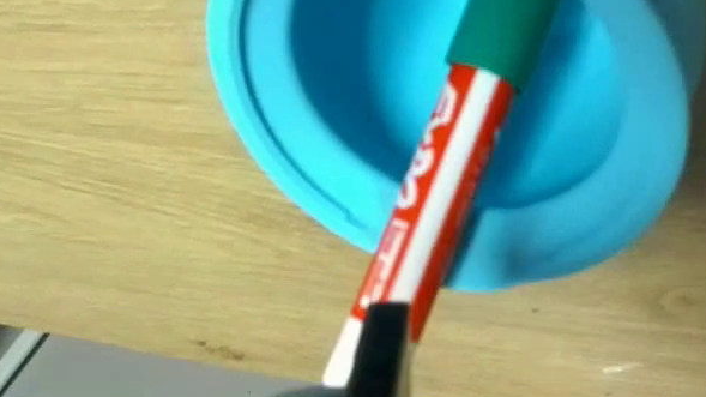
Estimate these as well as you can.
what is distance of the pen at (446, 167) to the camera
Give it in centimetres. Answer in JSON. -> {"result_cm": 19.4}
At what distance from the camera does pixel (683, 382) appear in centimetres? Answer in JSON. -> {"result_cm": 32.3}
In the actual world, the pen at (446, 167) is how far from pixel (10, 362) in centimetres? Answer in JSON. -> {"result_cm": 83.9}
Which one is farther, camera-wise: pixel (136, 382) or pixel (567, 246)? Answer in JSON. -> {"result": "pixel (136, 382)"}
